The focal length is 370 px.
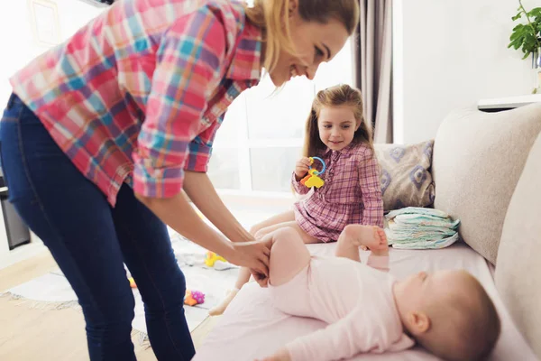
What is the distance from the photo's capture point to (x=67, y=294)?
2.07 m

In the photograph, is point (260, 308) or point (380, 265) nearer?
point (260, 308)

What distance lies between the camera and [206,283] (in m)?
2.11

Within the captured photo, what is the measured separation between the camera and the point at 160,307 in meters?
1.00

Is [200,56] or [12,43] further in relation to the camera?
[12,43]

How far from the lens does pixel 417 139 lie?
9.04ft

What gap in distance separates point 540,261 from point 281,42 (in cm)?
70

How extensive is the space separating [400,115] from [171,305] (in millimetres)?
2356

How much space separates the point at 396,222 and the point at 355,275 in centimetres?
65

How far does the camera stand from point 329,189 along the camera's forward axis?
5.80 ft

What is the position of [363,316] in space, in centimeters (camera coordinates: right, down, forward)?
(22, 32, 87)

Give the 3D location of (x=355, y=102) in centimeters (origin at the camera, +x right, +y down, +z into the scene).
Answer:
(40, -36, 173)

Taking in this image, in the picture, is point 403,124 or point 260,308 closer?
point 260,308

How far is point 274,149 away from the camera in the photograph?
448 cm

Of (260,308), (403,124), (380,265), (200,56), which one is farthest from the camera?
(403,124)

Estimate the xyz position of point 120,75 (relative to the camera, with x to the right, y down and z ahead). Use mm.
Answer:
(-276, -193, 684)

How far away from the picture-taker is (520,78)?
2.40 m

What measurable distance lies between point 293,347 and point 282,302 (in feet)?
0.71

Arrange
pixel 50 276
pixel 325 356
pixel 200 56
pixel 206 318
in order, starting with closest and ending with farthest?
1. pixel 200 56
2. pixel 325 356
3. pixel 206 318
4. pixel 50 276

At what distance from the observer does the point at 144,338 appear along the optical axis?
5.30ft

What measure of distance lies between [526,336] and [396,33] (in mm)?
2530

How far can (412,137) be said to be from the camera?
2.76 metres

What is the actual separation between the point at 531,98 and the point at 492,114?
57 cm
